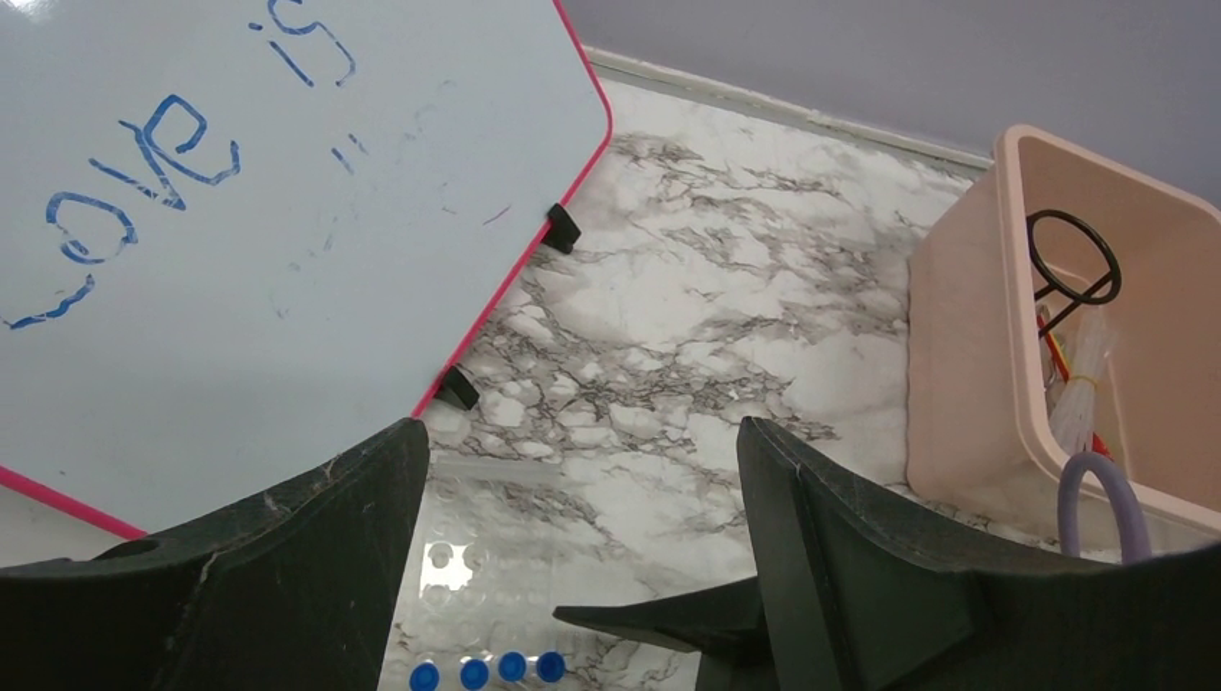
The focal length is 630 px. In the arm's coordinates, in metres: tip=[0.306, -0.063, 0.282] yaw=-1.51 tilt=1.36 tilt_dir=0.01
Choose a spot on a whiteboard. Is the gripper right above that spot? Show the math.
Whiteboard: pixel (294, 161)
Going straight down, the gripper lands at: (485, 580)
Offset right in the picture ≈ -0.124 m
Offset up in the picture ≈ 0.178 m
Picture right, in the arm's axes = (cos(yaw), sin(yaw)) = (cos(-1.51), sin(-1.51)) = (0.061, -0.998)
Picture up, in the arm's axes = (-sin(yaw), cos(yaw)) = (0.998, 0.061)
Move = offset right × picture right + offset up × picture up = -0.124 × (0.061, -0.998) + 0.178 × (0.998, 0.061) = (0.170, 0.135) m
New position = tip + move = (0.306, -0.063) + (0.170, 0.135) = (0.476, 0.072) m
Distance to move = √(0.170² + 0.135²) = 0.217 m
Lined up (within 0.02 m)? 0.217 ≥ 0.02, so no
